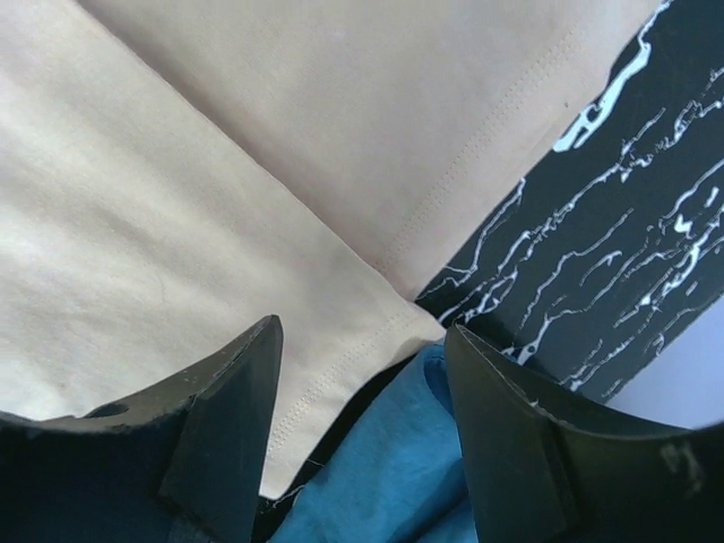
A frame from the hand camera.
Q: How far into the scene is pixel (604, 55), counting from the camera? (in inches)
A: ~6.7 inches
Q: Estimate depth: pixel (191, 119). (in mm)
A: ~129 millimetres
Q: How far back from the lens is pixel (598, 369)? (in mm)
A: ~293 millimetres
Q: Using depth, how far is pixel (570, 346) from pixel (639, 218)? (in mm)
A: ~84 millimetres
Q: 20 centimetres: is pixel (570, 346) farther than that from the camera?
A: Yep
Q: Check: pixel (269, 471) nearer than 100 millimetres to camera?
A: Nope
